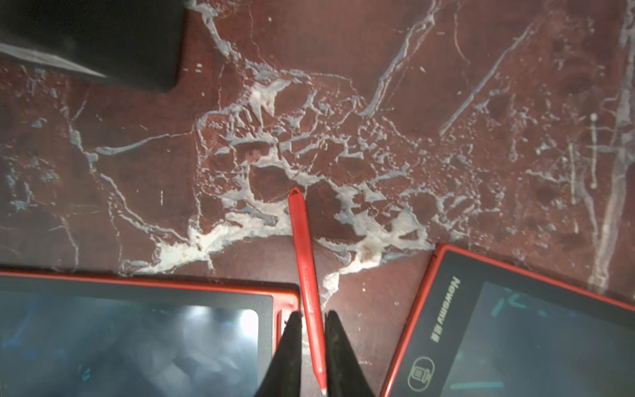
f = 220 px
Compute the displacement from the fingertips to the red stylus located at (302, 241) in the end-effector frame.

0.7 cm left, 0.9 cm up and 4.1 cm forward

